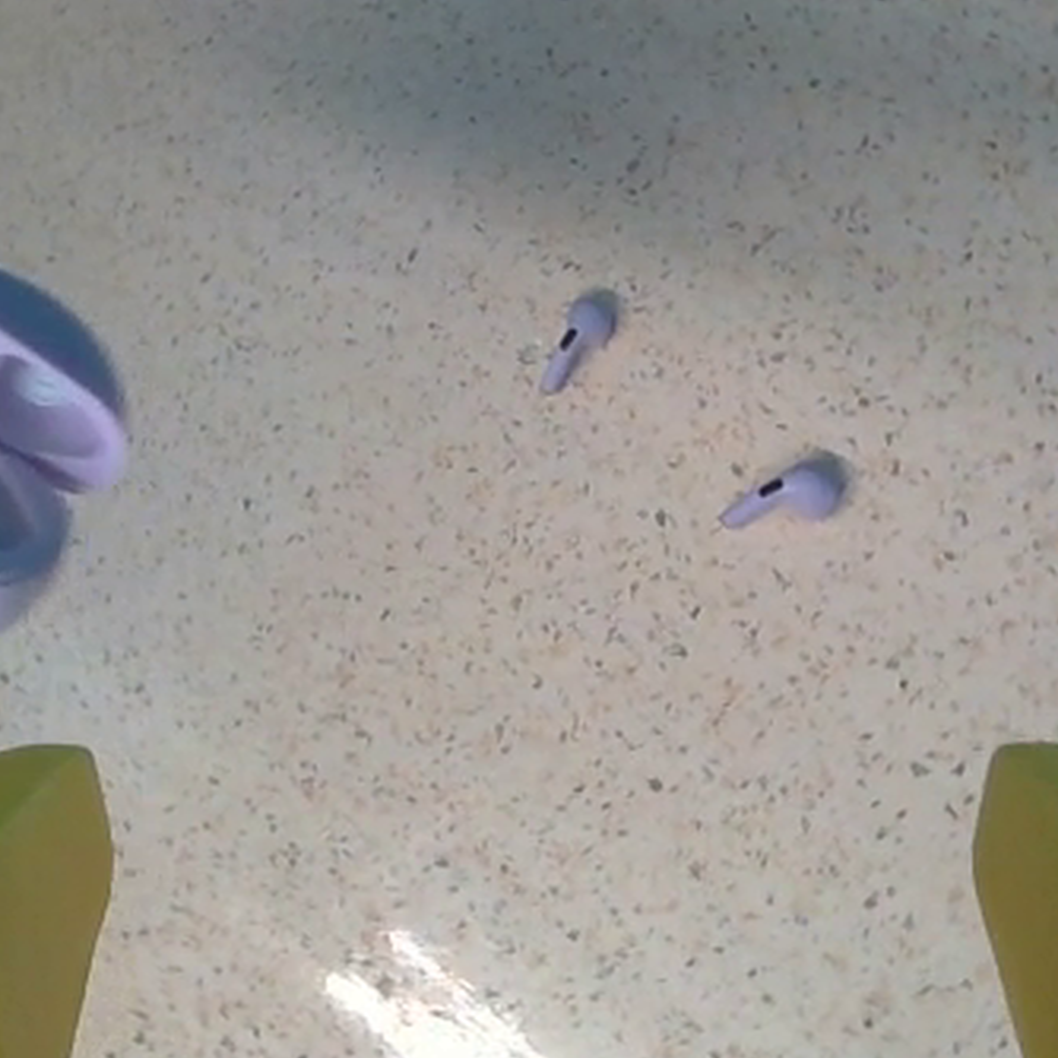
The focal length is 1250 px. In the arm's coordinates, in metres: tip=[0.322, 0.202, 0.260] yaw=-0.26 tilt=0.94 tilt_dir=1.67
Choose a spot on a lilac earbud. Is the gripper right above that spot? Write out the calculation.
Lilac earbud: at (581, 337)
Spot straight below the gripper: (985, 839)
Error right in the picture ~ -0.097 m
Error up in the picture ~ 0.146 m
Picture right, in the arm's axes = (cos(yaw), sin(yaw)) = (cos(-0.26), sin(-0.26)) = (0.966, -0.257)
Picture up, in the arm's axes = (-sin(yaw), cos(yaw)) = (0.257, 0.966)
Move = error right * picture right + error up * picture up = -0.097 * (0.966, -0.257) + 0.146 * (0.257, 0.966) = (-0.056, 0.166) m
Target = tip + move = (0.322, 0.202) + (-0.056, 0.166) = (0.266, 0.368) m
Distance to move = sqrt((-0.056)**2 + 0.166**2) = 0.175 m
Lined up (within 0.02 m)? 0.175 >= 0.02, so no
